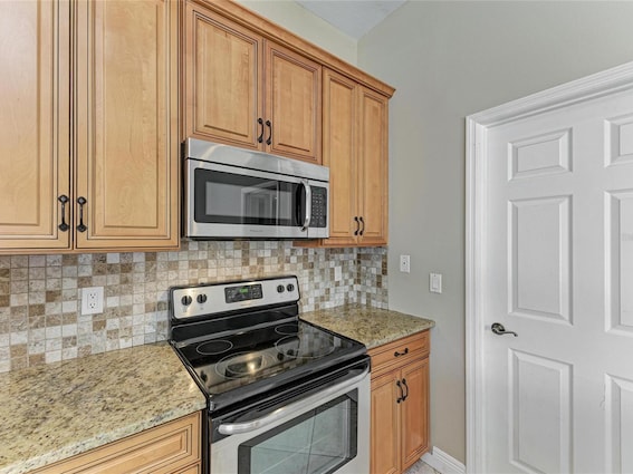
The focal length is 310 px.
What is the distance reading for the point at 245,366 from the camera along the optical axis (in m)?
1.29

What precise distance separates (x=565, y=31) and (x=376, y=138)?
103 centimetres

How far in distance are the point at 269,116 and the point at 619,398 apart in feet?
6.62

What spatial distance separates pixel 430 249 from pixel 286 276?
0.93m

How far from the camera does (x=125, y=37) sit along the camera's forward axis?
1.16 metres

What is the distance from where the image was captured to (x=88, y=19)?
1077 mm

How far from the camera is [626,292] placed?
53.5 inches

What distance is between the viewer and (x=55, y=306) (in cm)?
126

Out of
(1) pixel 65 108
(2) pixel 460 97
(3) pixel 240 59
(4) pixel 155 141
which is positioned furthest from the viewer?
(2) pixel 460 97

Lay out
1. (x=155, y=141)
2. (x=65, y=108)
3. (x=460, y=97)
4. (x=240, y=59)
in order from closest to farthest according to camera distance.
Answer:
(x=65, y=108) → (x=155, y=141) → (x=240, y=59) → (x=460, y=97)

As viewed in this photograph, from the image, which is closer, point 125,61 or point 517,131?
point 125,61

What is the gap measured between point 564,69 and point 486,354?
1.47m

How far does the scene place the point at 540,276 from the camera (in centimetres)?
159

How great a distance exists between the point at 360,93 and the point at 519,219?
3.92ft

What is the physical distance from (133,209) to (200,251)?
0.55 meters

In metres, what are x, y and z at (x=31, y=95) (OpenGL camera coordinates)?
(-0.93, 0.46, -0.98)

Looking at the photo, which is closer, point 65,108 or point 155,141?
point 65,108

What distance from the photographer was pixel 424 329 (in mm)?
1927

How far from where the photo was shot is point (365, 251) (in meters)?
2.39

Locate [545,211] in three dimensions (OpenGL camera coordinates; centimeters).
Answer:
(112, 13, -158)

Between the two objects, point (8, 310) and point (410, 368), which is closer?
point (8, 310)

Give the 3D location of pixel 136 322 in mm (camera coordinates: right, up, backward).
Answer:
(-863, -412, -1458)

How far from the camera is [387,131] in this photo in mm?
2215
